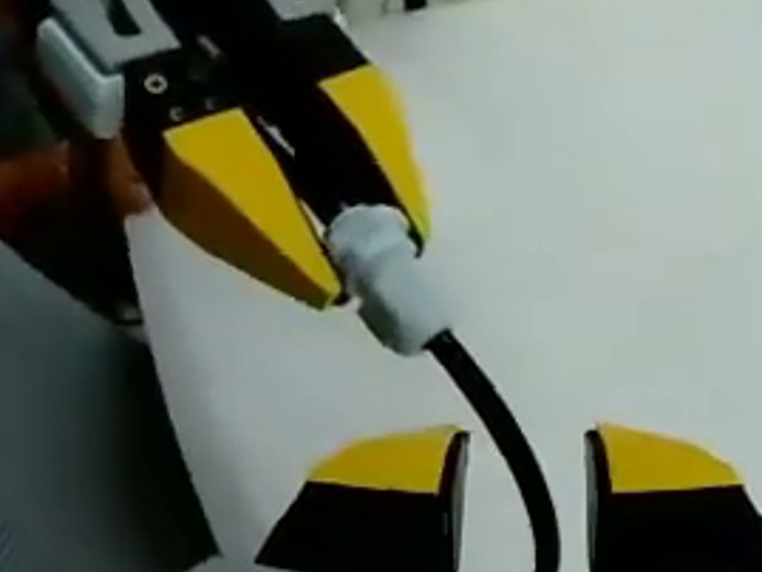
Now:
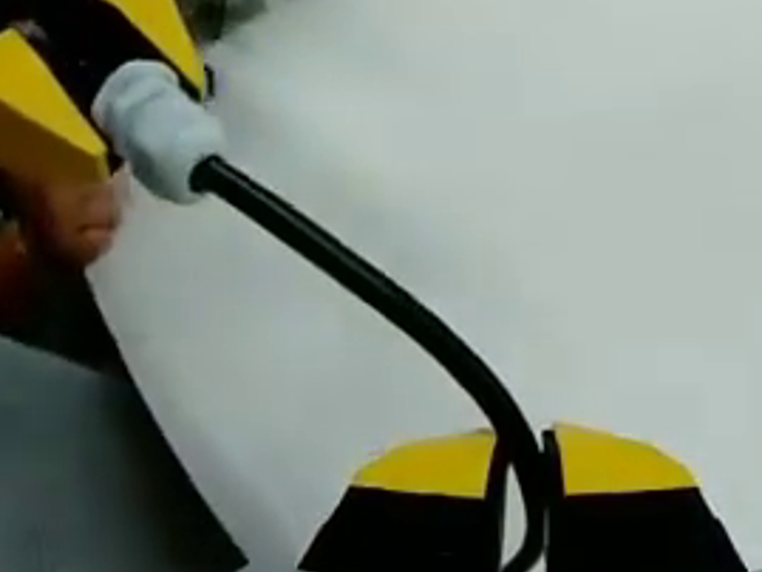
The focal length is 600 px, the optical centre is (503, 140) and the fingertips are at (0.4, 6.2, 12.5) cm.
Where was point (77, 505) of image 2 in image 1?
[66, 457]
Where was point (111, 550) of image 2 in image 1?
[84, 506]
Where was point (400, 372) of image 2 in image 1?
[410, 396]
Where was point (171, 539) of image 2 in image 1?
[143, 509]
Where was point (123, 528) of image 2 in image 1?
[103, 488]
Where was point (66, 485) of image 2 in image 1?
[59, 435]
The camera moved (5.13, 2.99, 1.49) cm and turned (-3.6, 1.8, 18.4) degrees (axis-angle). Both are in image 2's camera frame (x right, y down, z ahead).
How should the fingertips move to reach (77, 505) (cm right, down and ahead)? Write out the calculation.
Same point in image 1: (66, 457)
Lens distortion: too large to triangulate
Depth ≈ 19.6 cm
Right of the camera ≈ -20.8 cm
Down from the camera ≈ 17.9 cm
Offset = (right, down, depth) - fingertips = (-20.8, 17.9, 19.6) - (0.4, 6.2, 12.5) = (-21.2, 11.7, 7.1) cm
Between the fingers? no
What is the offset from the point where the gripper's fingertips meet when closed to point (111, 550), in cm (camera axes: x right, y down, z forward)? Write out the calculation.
Same point in image 1: (84, 506)
Lens distortion: too large to triangulate
Depth ≈ 18.8 cm
Right of the camera ≈ -18.6 cm
Down from the camera ≈ 19.5 cm
Offset = (right, down, depth) - fingertips = (-18.6, 19.5, 18.8) - (0.4, 6.2, 12.5) = (-19.0, 13.3, 6.3) cm
Between the fingers? no
